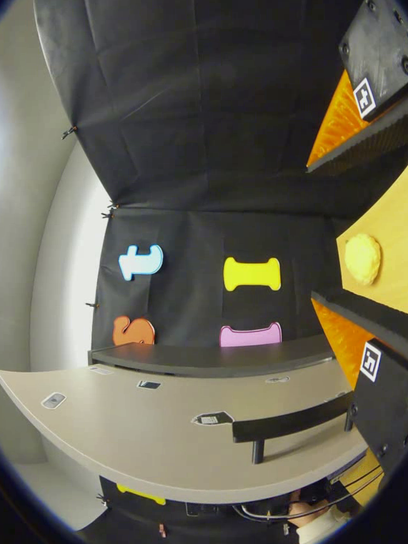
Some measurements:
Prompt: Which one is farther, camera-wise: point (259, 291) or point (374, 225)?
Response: Point (259, 291) lies farther out.

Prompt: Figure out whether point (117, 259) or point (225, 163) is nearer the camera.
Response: Point (225, 163) is nearer the lens.

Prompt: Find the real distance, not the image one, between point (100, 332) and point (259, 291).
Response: Roughly 80.5 centimeters.

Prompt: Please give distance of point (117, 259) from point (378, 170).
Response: approx 139.7 centimeters

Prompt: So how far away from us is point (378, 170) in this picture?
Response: About 61.9 centimeters from the camera.

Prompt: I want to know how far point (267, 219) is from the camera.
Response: Looks like 99.3 centimeters.

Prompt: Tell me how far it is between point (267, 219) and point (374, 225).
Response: They're about 55.6 centimeters apart.

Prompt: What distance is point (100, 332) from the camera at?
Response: I'd estimate 90.9 centimeters.

